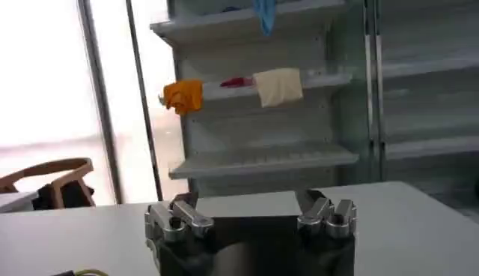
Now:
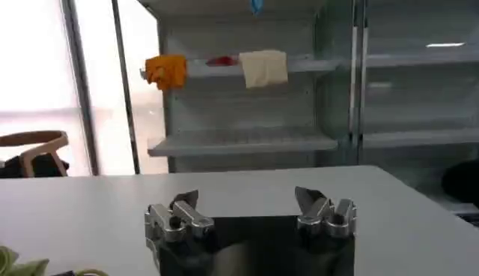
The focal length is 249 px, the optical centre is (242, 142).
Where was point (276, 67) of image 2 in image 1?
[291, 84]
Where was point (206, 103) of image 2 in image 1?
[223, 123]
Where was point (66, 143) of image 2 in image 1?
[91, 169]
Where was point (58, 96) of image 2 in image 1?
[82, 124]
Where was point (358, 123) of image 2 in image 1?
[379, 134]
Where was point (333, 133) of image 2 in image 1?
[353, 146]
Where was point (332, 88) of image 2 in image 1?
[348, 101]
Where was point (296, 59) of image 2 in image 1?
[310, 75]
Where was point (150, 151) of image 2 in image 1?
[170, 173]
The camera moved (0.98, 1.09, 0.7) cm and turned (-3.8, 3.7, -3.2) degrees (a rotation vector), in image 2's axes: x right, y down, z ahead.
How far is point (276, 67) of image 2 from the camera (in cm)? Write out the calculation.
In image 1: (291, 84)
Lens distortion: small
With the camera's turn undone = (291, 84) rotated by (3.8, -3.7, 3.2) degrees = (279, 69)
Shift in x = 279 − 276 = 3 px, too small to triangulate
Estimated depth ≈ 109.3 cm
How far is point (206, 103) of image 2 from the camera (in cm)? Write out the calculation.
In image 1: (223, 123)
Lens distortion: small
With the camera's turn undone = (223, 123) rotated by (3.8, -3.7, 3.2) degrees = (208, 105)
Shift in x = 208 − 206 = 2 px, too small to triangulate
Estimated depth ≈ 150.4 cm
